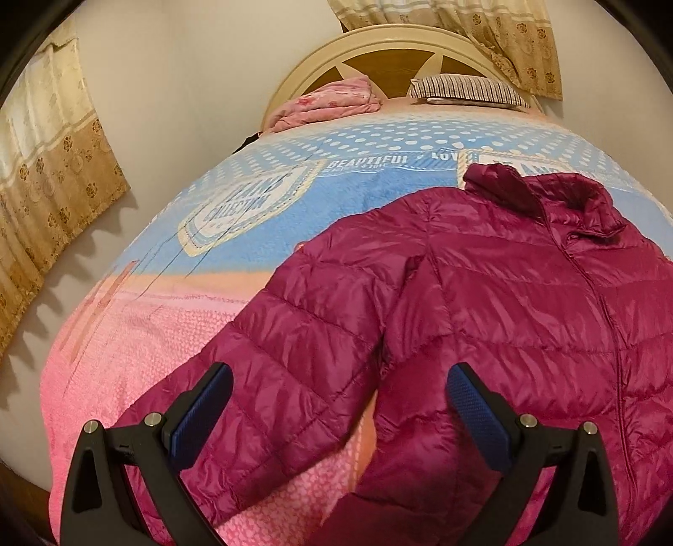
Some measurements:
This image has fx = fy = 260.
<question>How far away does the magenta quilted puffer jacket near <525, 303> sit from the point where this was shot?</question>
<answer>5.8 in</answer>
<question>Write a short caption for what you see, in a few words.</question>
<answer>Puffer jacket spread on a bed</answer>
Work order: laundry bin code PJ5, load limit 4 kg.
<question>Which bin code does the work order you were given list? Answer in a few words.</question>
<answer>Bin code PJ5</answer>
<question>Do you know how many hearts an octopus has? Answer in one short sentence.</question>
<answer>An octopus has three hearts.</answer>
<question>Using depth, how far is the spot at <301, 203> from the magenta quilted puffer jacket near <525, 303>?</question>
<answer>13.7 in</answer>
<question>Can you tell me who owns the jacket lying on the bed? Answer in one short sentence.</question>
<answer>I can't tell who owns it from a photo.</answer>
<question>does the spot at <404, 481> sit closer to the lens than the pink folded blanket near <332, 103> does</question>
<answer>Yes</answer>
<question>Is the striped pillow near <467, 91> more distant from the camera than 70 in?</question>
<answer>No</answer>
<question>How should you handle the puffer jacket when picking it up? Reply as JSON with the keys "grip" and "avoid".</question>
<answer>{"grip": "pinch a fold of the fabric gently and lift slowly", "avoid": "snagging the thin shell or pulling on the zip"}</answer>
